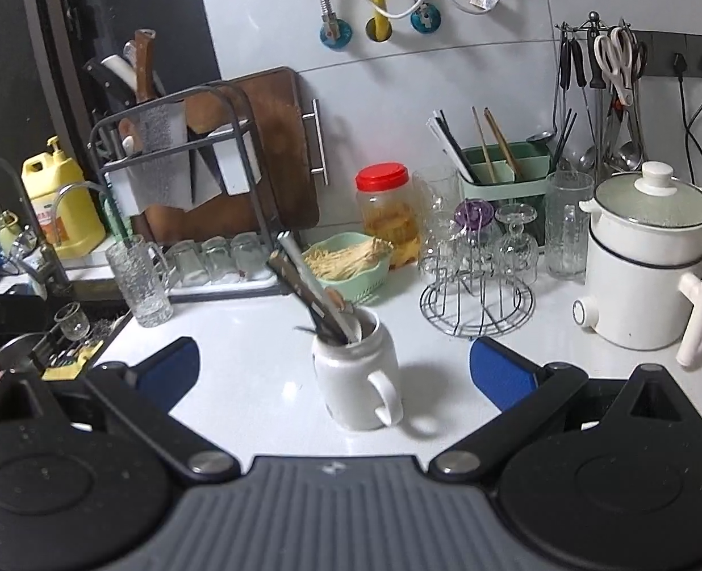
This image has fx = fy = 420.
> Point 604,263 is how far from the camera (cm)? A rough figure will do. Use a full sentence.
From where the picture was taken, point 604,263 is about 43 cm away.
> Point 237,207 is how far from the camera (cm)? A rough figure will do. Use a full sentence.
From where the picture was taken, point 237,207 is about 74 cm away.
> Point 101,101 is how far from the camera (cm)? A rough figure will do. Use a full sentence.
From where the picture was taken, point 101,101 is about 91 cm away.
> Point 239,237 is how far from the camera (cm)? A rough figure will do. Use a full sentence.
From where the picture was taken, point 239,237 is about 75 cm away.
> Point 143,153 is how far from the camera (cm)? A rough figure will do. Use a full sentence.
From where the picture was taken, point 143,153 is about 62 cm away.
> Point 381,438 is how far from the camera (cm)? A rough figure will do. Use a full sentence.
From where the picture was taken, point 381,438 is about 44 cm away.
